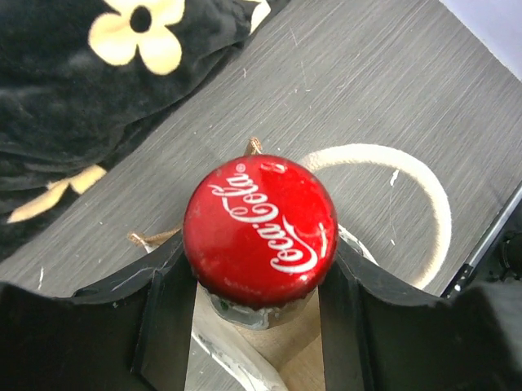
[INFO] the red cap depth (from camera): 9.5 centimetres
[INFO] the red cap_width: 4.9 centimetres
